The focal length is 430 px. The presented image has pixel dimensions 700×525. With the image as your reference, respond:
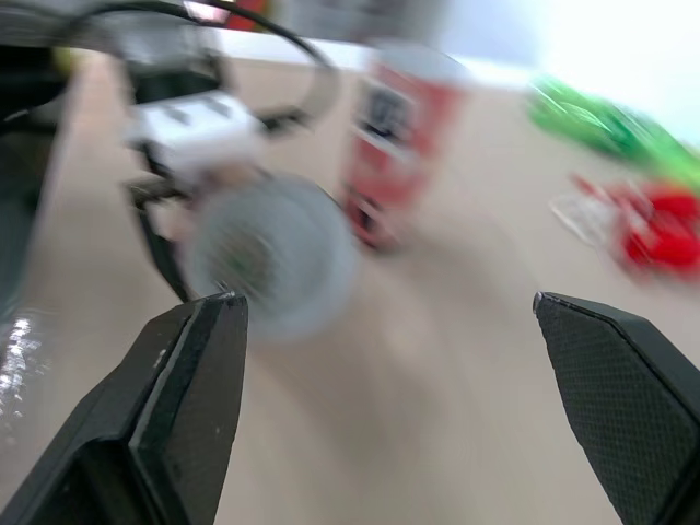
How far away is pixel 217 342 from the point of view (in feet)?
0.25

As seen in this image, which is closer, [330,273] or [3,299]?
[330,273]

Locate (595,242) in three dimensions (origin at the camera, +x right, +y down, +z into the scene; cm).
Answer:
(24.6, -2.4, 42.8)

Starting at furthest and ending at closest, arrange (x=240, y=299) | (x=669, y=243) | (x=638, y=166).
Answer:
1. (x=638, y=166)
2. (x=669, y=243)
3. (x=240, y=299)

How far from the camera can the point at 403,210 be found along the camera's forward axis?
1.150 ft

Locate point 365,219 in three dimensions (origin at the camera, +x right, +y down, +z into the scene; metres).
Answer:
(0.010, -0.037, 0.342)

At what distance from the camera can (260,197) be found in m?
0.17

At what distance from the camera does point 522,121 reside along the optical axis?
63.6 cm

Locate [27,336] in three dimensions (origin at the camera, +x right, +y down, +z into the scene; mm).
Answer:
(-189, 41, 244)

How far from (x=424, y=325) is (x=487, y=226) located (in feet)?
0.50

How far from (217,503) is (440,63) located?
0.913ft

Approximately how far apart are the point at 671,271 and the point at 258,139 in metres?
0.42

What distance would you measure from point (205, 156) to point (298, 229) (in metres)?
0.06

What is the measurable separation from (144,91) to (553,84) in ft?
1.95

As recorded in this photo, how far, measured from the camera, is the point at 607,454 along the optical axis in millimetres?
75

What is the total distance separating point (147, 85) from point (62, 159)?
183 millimetres

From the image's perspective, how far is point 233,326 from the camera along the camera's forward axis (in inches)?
3.45

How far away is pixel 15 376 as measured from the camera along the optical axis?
0.23 metres

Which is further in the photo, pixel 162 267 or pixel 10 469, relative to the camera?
pixel 162 267

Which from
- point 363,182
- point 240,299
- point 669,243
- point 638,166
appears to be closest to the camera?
point 240,299

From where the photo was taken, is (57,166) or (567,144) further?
(567,144)

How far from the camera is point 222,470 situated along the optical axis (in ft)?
0.25

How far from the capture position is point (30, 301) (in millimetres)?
260
